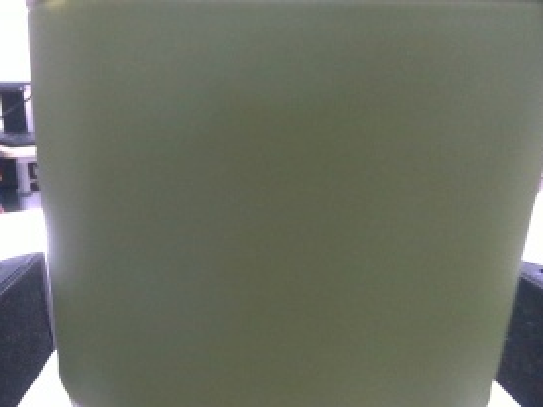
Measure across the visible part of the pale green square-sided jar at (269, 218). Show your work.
Physical size ≈ 4.4 cm
Edge pixels: (46, 218), (530, 218)
Apparent size = 530 − 46 = 484 px
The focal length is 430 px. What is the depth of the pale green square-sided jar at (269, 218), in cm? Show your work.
Distance from the camera = focal length × physical size ÷ apparent size = 430 × 4.4 ÷ 484 = 3.9 cm
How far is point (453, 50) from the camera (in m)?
0.03
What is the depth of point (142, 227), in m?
0.04
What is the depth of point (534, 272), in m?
0.08
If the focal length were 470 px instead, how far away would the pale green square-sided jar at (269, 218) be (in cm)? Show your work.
Distance from the camera = focal length × physical size ÷ apparent size = 470 × 4.4 ÷ 484 = 4.3 cm
